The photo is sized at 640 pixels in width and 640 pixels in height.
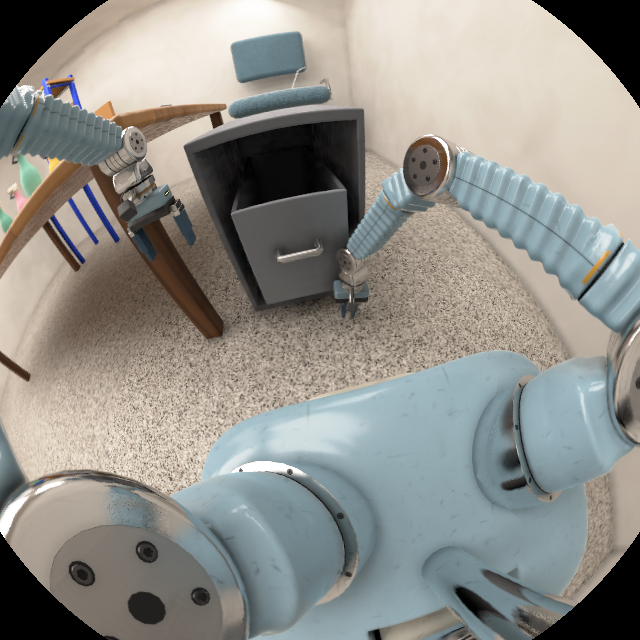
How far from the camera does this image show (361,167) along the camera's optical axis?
1.533ft

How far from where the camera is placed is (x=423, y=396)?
9.20 inches

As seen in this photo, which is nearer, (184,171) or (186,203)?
(186,203)

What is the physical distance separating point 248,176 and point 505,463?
3.046 feet

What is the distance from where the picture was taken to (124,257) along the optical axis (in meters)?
1.30

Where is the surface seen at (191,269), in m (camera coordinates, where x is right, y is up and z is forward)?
(-0.652, 0.256, 1.032)

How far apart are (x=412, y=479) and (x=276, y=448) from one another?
0.14 metres

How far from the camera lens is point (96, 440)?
532 millimetres

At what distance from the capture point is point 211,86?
53.74 inches

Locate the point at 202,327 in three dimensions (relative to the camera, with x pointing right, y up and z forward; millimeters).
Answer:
(-393, -25, 706)

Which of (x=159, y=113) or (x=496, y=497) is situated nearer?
(x=496, y=497)

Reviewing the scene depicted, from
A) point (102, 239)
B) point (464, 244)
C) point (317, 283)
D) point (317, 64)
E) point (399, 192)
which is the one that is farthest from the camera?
point (102, 239)

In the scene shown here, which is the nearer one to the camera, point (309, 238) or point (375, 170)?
point (309, 238)

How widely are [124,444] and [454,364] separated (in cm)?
100.4

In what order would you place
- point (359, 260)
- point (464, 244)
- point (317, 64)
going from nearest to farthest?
point (359, 260), point (464, 244), point (317, 64)

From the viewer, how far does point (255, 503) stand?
99mm

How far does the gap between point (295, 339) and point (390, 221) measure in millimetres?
479

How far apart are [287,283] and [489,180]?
1.808ft

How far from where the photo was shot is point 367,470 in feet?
0.63

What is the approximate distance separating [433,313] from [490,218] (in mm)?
604

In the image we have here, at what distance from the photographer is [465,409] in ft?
0.70

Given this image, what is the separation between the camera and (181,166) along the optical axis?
6.690 ft

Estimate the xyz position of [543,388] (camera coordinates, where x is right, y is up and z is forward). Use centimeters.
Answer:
(21.2, -6.5, 13.9)
